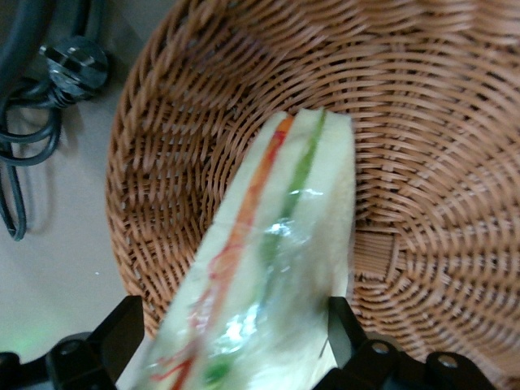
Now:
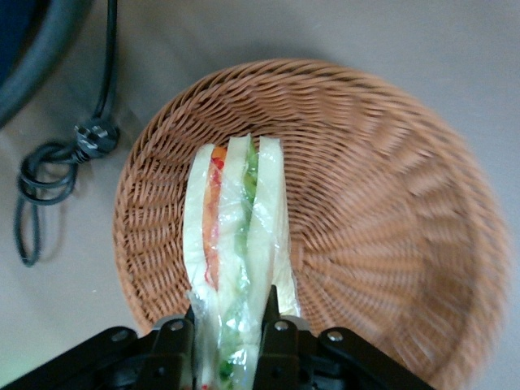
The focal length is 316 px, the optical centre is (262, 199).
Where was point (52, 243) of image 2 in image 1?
[41, 212]
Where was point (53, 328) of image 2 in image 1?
[54, 309]
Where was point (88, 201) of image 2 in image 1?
[79, 160]
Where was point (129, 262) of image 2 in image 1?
[132, 254]
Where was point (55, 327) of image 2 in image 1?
[57, 307]
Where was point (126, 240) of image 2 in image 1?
[126, 224]
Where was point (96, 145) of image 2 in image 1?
[78, 80]
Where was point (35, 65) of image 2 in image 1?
out of view
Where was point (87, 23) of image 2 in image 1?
out of view
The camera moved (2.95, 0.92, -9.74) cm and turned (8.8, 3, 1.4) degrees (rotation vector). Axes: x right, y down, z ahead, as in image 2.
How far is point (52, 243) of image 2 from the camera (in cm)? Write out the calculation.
In image 1: (41, 212)
Lens distortion: small
Without the rotation = (41, 212) rotated by (-8.8, -3, -1.4) degrees = (12, 269)
Parallax in x = 12 - 52 = -40 px
Pixels from centre = 12 - 262 = -250 px
Depth = (focal length * move right - pixels from centre * move ahead) / parallax = (316 * 2.95 - (-250) * (-9.74)) / (-40) = (932.2 - 2435) / (-40) = -1502.8 / (-40) = 37.6 cm
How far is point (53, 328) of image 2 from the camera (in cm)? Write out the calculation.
In image 1: (54, 309)
Lens distortion: small
Without the rotation = (54, 309) rotated by (-8.8, -3, -1.4) degrees = (17, 379)
Parallax in y = 379 - 328 = 51 px
Pixels from centre = 379 - 199 = 180 px
Depth = (focal length * move down - pixels from centre * move ahead) / parallax = (316 * 0.92 - 180 * (-9.74)) / 51 = (290.72 - (-1753.2)) / 51 = 2043.92 / 51 = 40.1 cm
